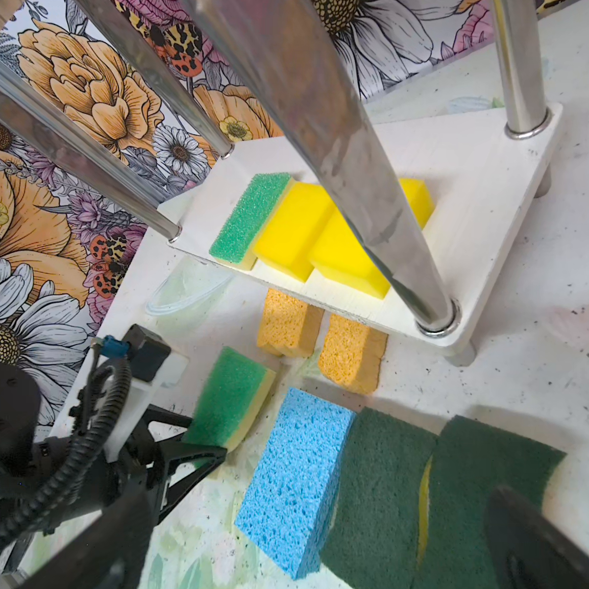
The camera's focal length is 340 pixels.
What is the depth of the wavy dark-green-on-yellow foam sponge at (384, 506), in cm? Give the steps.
Actual size ≈ 6.0 cm
Edge pixels: (338, 496), (418, 514)
Size in the image = √((418 - 338)² + (514 - 496)²) = 82 px
Distance = focal length × actual size / size in the image = 340 × 6.0 / 82 = 24.9 cm
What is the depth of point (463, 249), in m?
0.25
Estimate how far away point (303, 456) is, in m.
0.29
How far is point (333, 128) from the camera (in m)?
0.12
